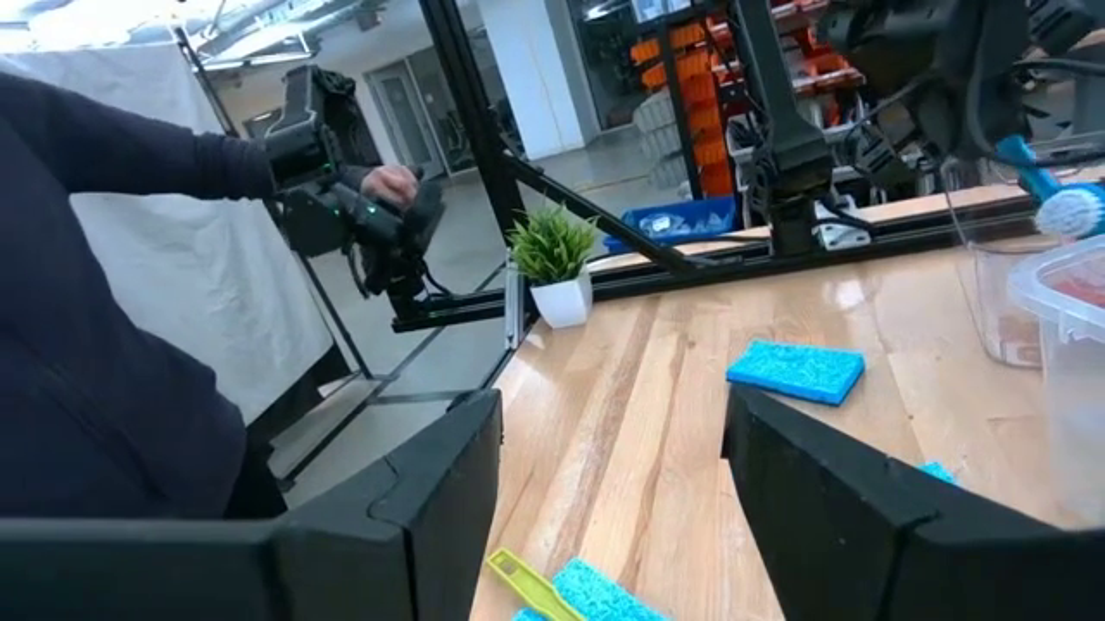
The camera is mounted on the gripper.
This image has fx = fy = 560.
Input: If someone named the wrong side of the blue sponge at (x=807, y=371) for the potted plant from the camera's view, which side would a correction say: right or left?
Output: Left.
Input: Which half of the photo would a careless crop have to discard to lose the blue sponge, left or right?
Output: Right.
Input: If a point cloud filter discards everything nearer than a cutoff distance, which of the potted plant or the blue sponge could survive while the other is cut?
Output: The potted plant.
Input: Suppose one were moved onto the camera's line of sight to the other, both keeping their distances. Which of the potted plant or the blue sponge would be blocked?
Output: The potted plant.
